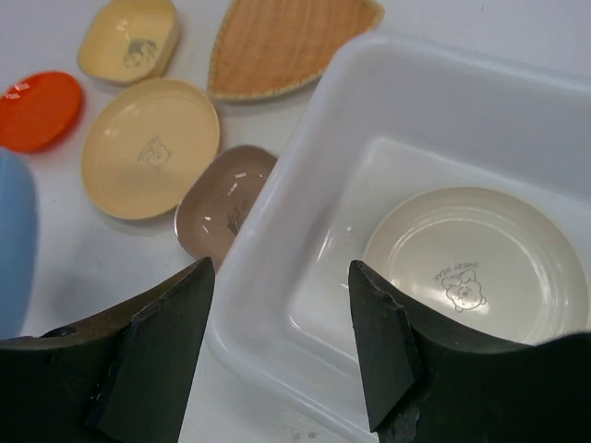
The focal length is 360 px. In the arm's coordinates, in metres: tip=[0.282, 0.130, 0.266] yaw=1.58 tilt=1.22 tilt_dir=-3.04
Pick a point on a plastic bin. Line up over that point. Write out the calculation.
Plastic bin: at (314, 129)
Spot straight below the gripper: (343, 315)
Error right in the image ≈ -0.008 m
Error up in the image ≈ 0.144 m
Image right, in the arm's axes = (cos(yaw), sin(yaw)) = (cos(1.58), sin(1.58)) = (-0.009, 1.000)
Image up, in the arm's axes = (-sin(yaw), cos(yaw)) = (-1.000, -0.009)
Move = error right × image right + error up × image up = -0.008 × (-0.009, 1.000) + 0.144 × (-1.000, -0.009) = (-0.144, -0.009) m
Goal = tip + move = (0.282, 0.130) + (-0.144, -0.009) = (0.138, 0.121) m
Distance to move = √((-0.144)² + (-0.009)²) = 0.144 m
Lined up to begin with (within 0.02 m)? 0.144 ≥ 0.02, so no
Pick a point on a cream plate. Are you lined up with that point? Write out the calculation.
Cream plate: at (480, 268)
Spot straight below the gripper: (343, 315)
Error right in the image ≈ 0.138 m
Error up in the image ≈ 0.044 m
Image right, in the arm's axes = (cos(yaw), sin(yaw)) = (cos(1.58), sin(1.58)) = (-0.009, 1.000)
Image up, in the arm's axes = (-sin(yaw), cos(yaw)) = (-1.000, -0.009)
Move = error right × image right + error up × image up = 0.138 × (-0.009, 1.000) + 0.044 × (-1.000, -0.009) = (-0.045, 0.138) m
Goal = tip + move = (0.282, 0.130) + (-0.045, 0.138) = (0.237, 0.268) m
Distance to move = √((-0.045)² + 0.138²) = 0.145 m
Lined up (within 0.02 m)? 0.145 ≥ 0.02, so no
